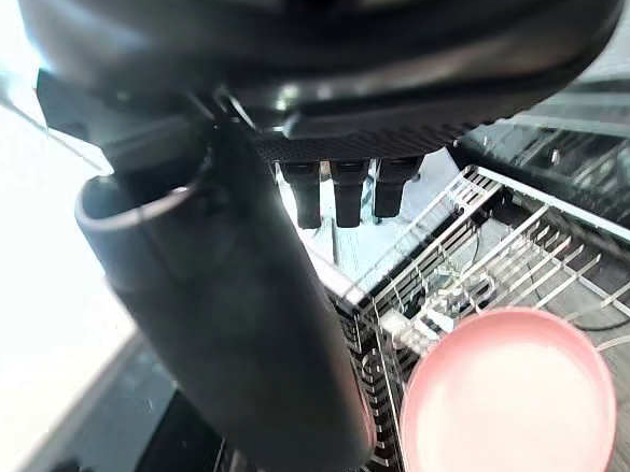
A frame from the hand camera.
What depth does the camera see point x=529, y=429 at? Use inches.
9.9 in

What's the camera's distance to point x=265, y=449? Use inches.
2.6 in

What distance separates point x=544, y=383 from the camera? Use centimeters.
25.8 cm

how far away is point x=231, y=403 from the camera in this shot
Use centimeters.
6.0 cm

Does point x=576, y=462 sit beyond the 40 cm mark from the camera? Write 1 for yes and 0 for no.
0

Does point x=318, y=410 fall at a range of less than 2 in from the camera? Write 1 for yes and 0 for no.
0

